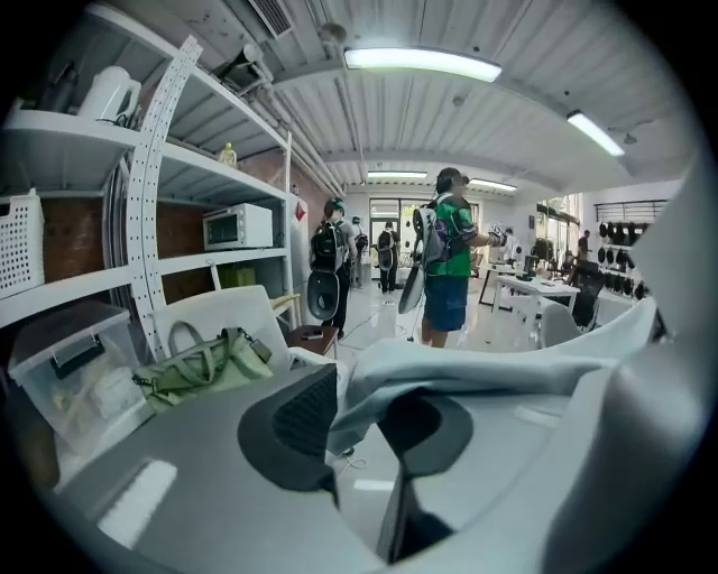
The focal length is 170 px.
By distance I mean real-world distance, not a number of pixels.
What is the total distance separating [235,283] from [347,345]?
122.5 cm

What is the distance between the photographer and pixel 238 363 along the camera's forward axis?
0.49 meters

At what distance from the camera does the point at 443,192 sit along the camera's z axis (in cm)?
113.1

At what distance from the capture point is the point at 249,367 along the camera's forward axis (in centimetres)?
50.6

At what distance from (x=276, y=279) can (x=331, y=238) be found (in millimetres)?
580

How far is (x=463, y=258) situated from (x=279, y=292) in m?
1.45

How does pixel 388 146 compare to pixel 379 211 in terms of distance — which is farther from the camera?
pixel 379 211

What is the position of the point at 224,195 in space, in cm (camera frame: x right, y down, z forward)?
(-90.7, -62.7, 93.0)

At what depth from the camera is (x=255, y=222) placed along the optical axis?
89.1cm

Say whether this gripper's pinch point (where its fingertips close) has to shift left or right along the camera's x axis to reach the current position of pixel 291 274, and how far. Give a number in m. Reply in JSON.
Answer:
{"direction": "left", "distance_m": 0.519}

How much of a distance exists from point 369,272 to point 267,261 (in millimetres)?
3427

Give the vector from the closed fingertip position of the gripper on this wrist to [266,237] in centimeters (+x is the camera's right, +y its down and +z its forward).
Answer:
(-58.9, -37.0, 90.8)

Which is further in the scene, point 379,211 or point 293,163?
point 379,211

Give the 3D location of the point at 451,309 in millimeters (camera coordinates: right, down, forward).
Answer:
(705, 181, 1137)

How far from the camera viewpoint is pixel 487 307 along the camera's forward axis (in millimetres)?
2611

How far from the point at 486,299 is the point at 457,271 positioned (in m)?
2.62

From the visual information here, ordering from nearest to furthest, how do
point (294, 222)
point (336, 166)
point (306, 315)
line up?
point (294, 222) < point (306, 315) < point (336, 166)

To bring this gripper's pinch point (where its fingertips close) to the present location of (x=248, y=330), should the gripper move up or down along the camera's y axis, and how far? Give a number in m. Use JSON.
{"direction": "down", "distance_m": 0.130}

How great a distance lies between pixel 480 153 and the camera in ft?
7.14

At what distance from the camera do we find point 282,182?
115.3 cm

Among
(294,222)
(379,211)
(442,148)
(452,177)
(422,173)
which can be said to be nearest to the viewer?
(452,177)

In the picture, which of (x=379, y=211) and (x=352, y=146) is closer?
(x=352, y=146)

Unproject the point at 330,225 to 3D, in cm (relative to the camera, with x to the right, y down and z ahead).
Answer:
(-21.2, -51.1, 140.3)

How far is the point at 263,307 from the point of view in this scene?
669 mm

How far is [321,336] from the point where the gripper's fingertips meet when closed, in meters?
1.11

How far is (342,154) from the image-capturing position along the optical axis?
274.3cm

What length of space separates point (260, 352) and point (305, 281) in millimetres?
1205
